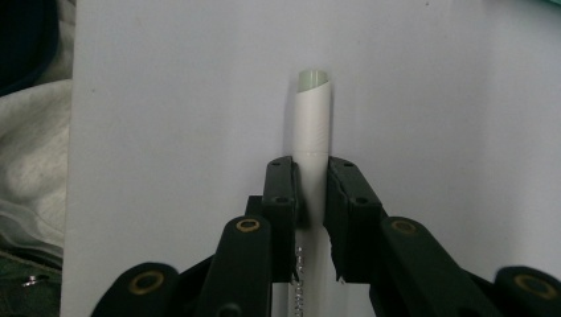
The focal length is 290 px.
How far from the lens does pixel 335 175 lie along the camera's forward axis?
8.4 cm

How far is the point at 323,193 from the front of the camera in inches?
3.56

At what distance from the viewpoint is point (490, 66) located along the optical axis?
110mm

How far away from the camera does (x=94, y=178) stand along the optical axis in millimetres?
106

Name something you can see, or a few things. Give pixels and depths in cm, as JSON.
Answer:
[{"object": "slim white tube", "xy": [312, 124], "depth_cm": 8.6}]

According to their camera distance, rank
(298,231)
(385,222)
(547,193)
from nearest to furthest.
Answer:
(385,222) → (298,231) → (547,193)

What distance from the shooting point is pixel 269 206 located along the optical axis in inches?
2.69

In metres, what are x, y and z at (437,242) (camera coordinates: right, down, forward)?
(0.034, 0.018, 0.061)

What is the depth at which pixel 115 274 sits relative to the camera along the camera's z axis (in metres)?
0.11

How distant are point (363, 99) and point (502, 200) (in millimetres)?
68

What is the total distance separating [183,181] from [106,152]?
30 millimetres

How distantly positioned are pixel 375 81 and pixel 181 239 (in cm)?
9.4

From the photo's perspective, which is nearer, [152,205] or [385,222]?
[385,222]

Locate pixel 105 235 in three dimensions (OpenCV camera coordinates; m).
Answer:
(-0.066, 0.029, 0.107)

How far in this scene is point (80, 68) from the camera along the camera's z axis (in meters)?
0.10

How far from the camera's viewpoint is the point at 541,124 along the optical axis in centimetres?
11.2

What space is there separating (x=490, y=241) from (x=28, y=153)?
262mm
